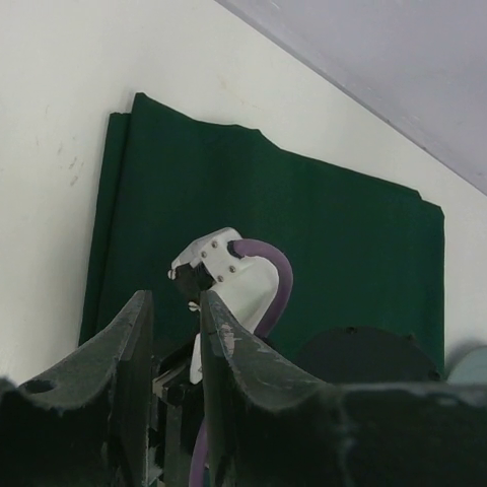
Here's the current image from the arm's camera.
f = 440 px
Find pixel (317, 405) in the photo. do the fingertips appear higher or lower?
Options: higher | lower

higher

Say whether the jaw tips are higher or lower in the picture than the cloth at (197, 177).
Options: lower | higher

lower

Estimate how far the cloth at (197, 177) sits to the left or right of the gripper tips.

right by 19 mm

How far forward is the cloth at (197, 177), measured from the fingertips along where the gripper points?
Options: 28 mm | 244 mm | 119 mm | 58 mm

244 mm

